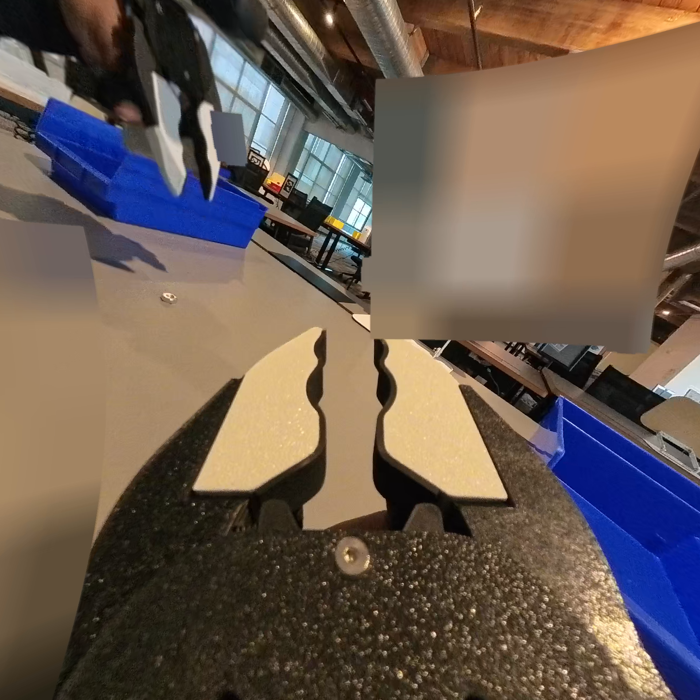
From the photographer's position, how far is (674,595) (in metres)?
0.316

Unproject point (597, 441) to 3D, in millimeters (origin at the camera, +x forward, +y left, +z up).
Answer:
(406, -342, -127)

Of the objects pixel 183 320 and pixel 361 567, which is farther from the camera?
pixel 183 320

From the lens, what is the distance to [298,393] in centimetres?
8.7

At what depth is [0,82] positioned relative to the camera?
1191mm

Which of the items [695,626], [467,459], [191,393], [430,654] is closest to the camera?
[430,654]

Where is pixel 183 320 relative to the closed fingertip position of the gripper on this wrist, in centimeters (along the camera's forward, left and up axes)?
(16.0, 17.1, 2.0)

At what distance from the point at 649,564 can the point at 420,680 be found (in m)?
0.510

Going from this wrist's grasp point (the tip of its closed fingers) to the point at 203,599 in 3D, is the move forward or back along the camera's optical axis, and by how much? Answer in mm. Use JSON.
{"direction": "back", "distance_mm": 100}

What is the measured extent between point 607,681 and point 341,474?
0.675ft

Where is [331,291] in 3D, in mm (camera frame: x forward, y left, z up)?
(729, 46, 144)

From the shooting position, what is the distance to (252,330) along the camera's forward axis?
359 mm

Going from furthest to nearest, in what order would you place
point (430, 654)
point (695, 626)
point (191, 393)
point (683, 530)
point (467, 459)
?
point (683, 530), point (695, 626), point (191, 393), point (467, 459), point (430, 654)

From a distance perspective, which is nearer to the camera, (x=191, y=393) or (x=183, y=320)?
(x=191, y=393)

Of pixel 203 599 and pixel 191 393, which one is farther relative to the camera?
pixel 191 393

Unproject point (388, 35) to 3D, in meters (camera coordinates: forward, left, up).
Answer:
(2.969, -0.389, 3.179)

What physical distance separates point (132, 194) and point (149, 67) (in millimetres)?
225

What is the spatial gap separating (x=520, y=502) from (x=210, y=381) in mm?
240

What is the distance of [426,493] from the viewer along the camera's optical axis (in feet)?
0.211

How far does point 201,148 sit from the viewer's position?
316 mm

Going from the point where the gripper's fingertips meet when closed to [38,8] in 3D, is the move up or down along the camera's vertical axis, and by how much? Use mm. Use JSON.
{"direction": "up", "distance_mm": 266}

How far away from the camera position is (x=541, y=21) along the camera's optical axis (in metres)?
2.680

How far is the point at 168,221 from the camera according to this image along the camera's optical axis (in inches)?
19.24

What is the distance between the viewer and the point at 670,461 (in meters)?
1.328

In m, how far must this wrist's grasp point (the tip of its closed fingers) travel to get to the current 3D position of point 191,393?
0.153

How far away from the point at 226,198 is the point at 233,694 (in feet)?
2.070

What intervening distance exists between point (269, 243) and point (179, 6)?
0.607 meters
